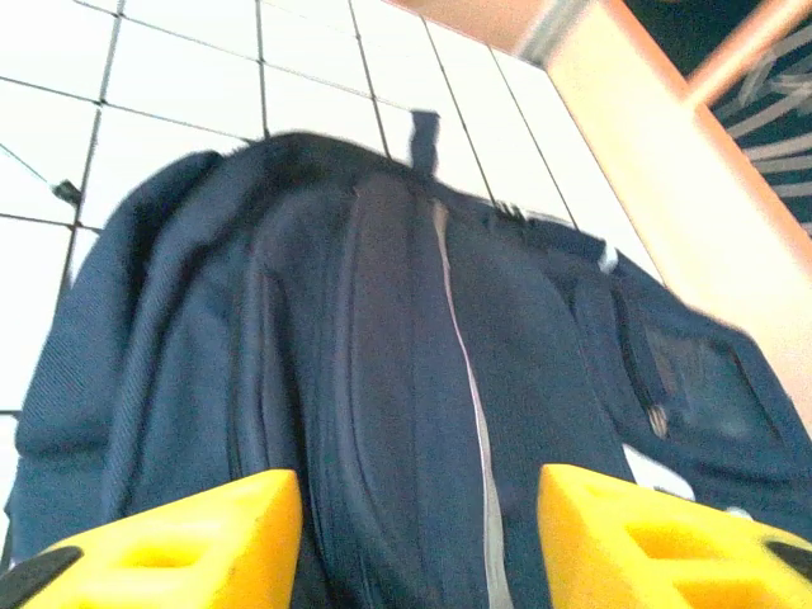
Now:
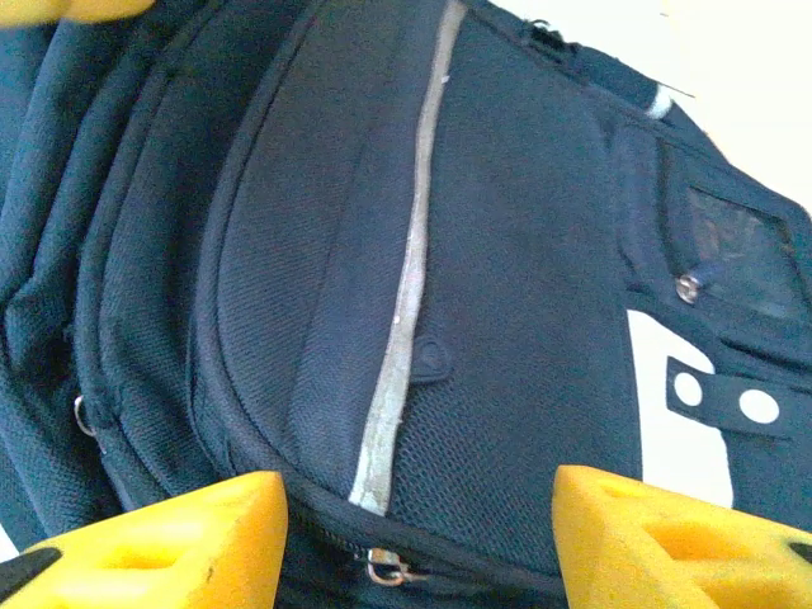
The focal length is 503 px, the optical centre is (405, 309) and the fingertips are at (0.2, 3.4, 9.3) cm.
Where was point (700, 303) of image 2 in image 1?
[671, 433]
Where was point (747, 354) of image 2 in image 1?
[721, 475]
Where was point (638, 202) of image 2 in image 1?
[604, 350]
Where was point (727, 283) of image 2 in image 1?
[692, 411]
